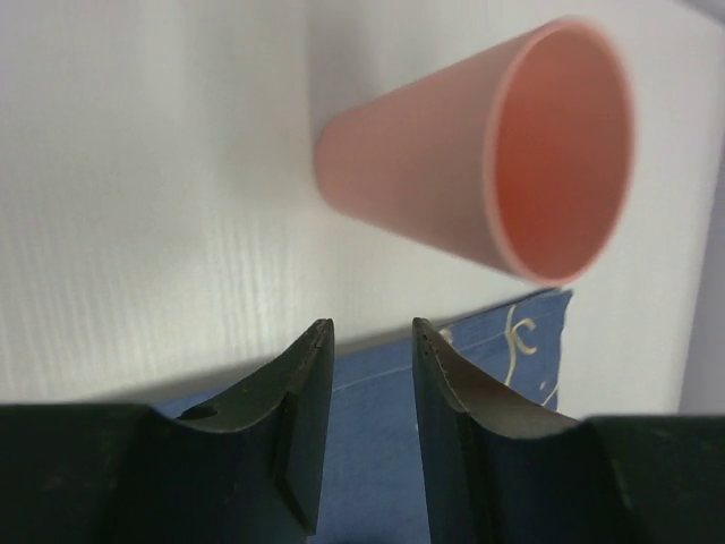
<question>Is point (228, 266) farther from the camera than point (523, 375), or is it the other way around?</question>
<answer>point (523, 375)</answer>
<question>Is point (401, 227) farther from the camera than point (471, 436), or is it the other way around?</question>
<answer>point (401, 227)</answer>
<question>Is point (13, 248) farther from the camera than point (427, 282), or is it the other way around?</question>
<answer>point (427, 282)</answer>
